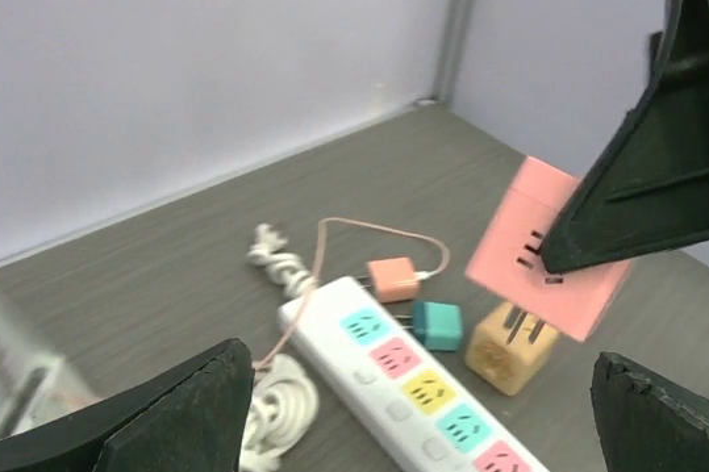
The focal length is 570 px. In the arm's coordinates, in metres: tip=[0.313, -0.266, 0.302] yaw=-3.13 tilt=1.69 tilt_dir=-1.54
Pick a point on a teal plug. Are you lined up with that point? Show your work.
Teal plug: at (436, 317)
Going straight down, the gripper lands: below the picture
Error right in the picture ≈ 0.049 m
Error up in the picture ≈ 0.272 m
Picture right, in the arm's axes = (cos(yaw), sin(yaw)) = (cos(-3.13), sin(-3.13)) = (-1.000, -0.012)
Picture up, in the arm's axes = (-sin(yaw), cos(yaw)) = (0.012, -1.000)
Move = error right × picture right + error up × picture up = 0.049 × (-1.000, -0.012) + 0.272 × (0.012, -1.000) = (-0.046, -0.273) m
Goal = tip + move = (0.313, -0.266) + (-0.046, -0.273) = (0.267, -0.539) m
Length of the move = √((-0.046)² + (-0.273)²) = 0.277 m
Lined up (within 0.02 m)? 0.277 ≥ 0.02, so no
